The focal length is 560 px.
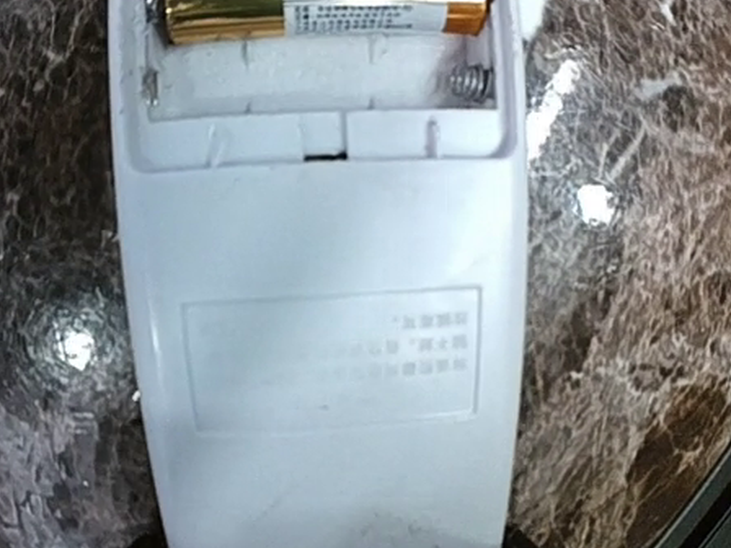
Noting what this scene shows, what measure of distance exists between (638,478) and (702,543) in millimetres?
39

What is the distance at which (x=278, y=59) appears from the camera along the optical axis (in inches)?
2.79

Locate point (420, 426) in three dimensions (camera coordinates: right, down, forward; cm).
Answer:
(0.8, 2.1, 7.6)

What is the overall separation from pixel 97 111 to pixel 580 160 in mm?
78

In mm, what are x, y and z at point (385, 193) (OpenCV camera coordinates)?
(3, -10, 70)

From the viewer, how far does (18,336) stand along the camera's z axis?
80 millimetres

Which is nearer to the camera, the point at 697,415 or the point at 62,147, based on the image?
the point at 62,147

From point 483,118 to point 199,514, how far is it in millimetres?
68

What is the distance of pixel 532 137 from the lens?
8.7cm

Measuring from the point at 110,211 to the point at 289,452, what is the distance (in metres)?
0.045

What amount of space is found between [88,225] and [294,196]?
0.035m

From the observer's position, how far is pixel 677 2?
86 millimetres

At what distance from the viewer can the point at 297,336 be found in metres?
0.071

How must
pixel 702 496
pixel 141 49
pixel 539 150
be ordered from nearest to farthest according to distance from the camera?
pixel 141 49
pixel 539 150
pixel 702 496

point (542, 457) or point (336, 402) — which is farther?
point (542, 457)

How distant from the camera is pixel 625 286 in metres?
0.095

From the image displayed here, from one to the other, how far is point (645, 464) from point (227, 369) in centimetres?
8.9

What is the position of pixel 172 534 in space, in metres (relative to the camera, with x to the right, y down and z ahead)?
(-0.029, 0.040, 0.075)

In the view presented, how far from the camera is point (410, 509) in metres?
0.078

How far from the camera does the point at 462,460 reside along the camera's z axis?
7.8cm

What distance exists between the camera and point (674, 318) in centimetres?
9.8

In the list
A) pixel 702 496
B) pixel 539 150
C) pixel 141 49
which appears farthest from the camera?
pixel 702 496
